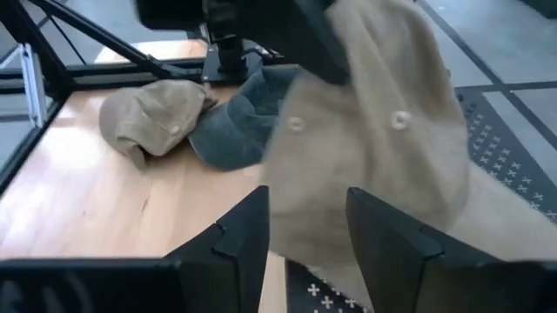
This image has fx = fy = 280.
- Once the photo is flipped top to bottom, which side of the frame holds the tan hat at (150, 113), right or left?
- Left
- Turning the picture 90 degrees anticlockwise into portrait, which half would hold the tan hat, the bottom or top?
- Bottom
